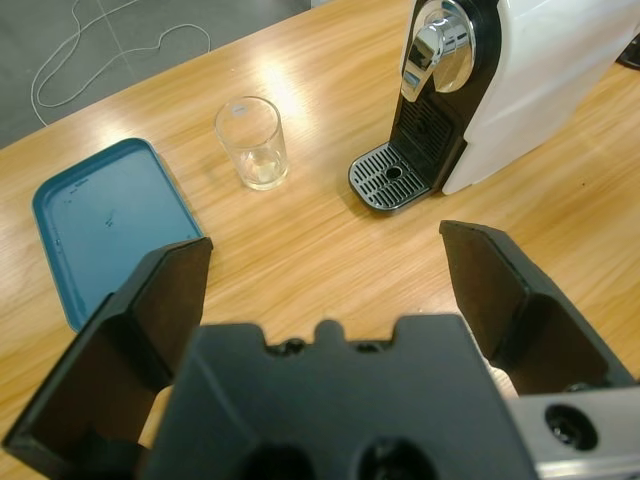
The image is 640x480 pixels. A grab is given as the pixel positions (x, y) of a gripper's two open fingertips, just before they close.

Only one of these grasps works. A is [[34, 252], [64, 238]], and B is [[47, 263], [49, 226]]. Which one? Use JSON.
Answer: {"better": "A", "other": "slips"}

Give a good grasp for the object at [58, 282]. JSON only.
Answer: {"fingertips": [[42, 263], [63, 251]]}

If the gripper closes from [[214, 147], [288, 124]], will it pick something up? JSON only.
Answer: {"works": true}

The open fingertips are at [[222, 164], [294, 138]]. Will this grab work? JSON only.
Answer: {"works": true}

